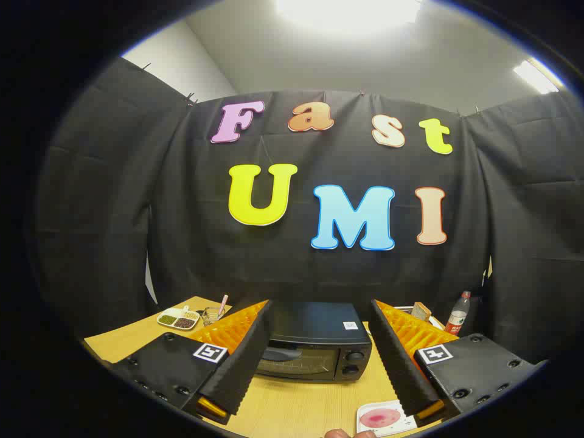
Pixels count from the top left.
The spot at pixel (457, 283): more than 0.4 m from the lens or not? Yes.
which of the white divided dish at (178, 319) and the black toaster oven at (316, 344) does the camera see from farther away The white divided dish.
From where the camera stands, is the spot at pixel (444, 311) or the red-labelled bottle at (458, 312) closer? The red-labelled bottle at (458, 312).
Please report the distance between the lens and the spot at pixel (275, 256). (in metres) About 0.780 m.
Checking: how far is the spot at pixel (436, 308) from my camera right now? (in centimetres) About 64.4 cm.
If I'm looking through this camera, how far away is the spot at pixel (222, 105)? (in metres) About 0.895 m.
